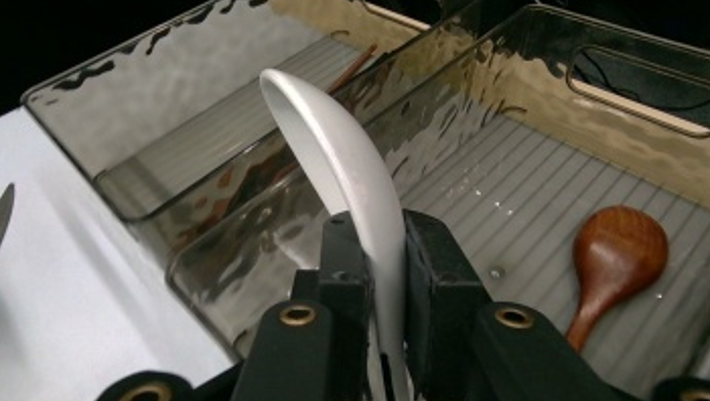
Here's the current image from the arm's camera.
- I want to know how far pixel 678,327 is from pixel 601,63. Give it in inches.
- Roughly 5.9 inches in a straight line.
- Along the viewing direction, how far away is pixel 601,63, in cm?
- 26.6 centimetres from the camera.
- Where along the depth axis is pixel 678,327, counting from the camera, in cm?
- Somewhere near 21.3 centimetres.
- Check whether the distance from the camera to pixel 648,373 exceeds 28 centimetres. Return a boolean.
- False
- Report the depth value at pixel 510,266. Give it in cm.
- It's 24.1 centimetres away.
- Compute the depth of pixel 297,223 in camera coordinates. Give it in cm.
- Estimated at 21.5 centimetres.
